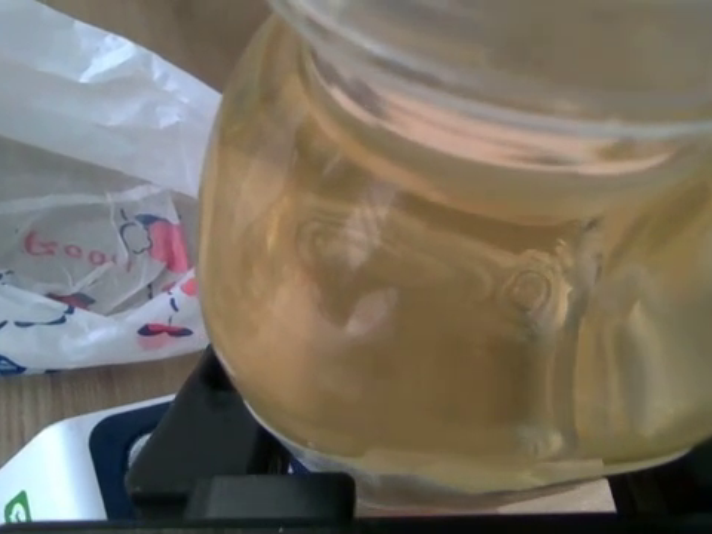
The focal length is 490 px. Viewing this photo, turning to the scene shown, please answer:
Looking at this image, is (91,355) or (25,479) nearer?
(25,479)

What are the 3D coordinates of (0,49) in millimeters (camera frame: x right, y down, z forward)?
(-208, -128, 293)

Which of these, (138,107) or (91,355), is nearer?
(91,355)

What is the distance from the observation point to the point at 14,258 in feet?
0.908

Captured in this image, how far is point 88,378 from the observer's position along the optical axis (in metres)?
0.257

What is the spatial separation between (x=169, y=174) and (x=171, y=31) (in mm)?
369

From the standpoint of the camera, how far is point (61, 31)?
12.49 inches

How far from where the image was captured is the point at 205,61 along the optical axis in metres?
0.650

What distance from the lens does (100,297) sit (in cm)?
29.4

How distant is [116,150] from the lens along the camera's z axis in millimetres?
348

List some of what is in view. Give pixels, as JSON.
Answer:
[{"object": "bottle", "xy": [491, 297]}]

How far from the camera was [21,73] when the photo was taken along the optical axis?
30.3 cm

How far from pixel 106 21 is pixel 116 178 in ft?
0.913

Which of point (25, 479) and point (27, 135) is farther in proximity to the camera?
point (27, 135)

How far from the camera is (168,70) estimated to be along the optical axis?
0.345 m

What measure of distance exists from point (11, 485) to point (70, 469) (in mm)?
30

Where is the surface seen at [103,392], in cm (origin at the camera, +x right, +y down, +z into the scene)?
(-13.1, 6.5, 25.9)

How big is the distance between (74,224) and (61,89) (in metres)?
0.088
